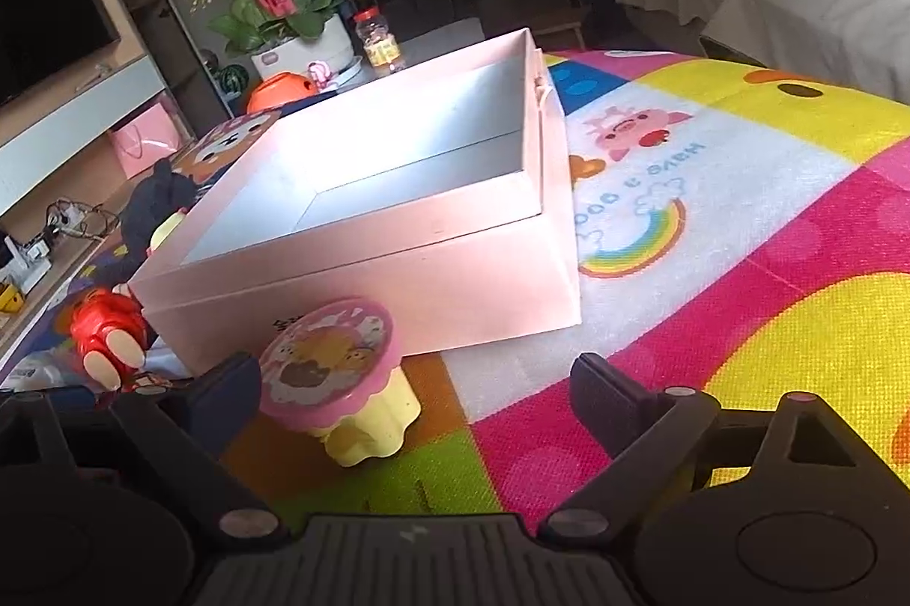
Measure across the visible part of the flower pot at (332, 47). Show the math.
Physical size: about 24.1 cm
Opposite edges: (264, 80), (350, 37)
Size in pixels = sqrt((350 - 264)^2 + (80 - 37)^2) = 96 px
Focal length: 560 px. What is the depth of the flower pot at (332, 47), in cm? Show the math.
Depth = focal length * physical size / size in pixels = 560 * 24.1 / 96 = 140.6 cm
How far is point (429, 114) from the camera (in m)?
0.370
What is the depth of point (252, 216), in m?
0.342
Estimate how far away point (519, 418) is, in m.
0.179
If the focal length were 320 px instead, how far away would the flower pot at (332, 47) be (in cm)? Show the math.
Depth = focal length * physical size / size in pixels = 320 * 24.1 / 96 = 80.3 cm
